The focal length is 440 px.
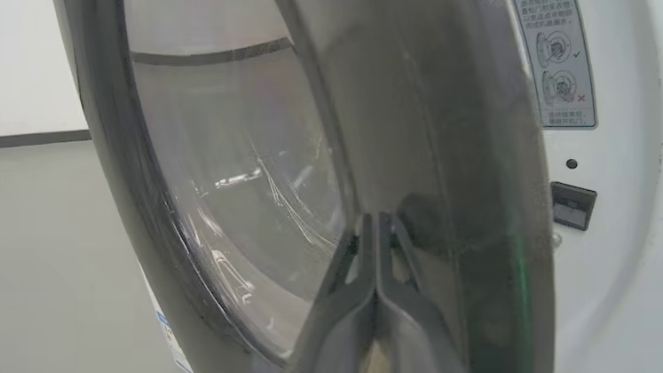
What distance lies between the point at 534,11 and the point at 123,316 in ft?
2.621

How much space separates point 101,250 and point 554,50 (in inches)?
38.02

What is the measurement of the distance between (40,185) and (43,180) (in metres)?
0.027

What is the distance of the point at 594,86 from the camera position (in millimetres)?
162

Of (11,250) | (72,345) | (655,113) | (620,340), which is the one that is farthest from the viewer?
(11,250)

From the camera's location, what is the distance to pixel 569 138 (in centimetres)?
17.9

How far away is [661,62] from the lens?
137 millimetres

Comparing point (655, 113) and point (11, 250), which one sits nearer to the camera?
point (655, 113)

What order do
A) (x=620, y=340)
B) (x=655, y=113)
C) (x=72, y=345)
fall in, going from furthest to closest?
(x=72, y=345) > (x=620, y=340) > (x=655, y=113)

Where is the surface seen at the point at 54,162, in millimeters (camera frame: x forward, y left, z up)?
(1303, 802, 69)

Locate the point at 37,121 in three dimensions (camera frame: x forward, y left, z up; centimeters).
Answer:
(132.7, 87.3, 19.5)

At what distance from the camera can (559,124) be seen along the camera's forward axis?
18.0cm

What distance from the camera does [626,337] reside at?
0.184m

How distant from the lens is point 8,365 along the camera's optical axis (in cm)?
69.6

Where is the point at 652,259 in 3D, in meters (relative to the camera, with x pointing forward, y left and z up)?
(0.163, -0.127, -0.029)

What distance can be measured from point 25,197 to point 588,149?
1.322 meters

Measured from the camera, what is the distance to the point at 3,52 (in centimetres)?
122.9

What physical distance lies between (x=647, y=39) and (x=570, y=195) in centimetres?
7.6

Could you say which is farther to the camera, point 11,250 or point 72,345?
point 11,250

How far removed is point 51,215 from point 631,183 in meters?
1.200

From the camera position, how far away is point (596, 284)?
19.1cm

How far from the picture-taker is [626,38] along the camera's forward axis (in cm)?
14.3
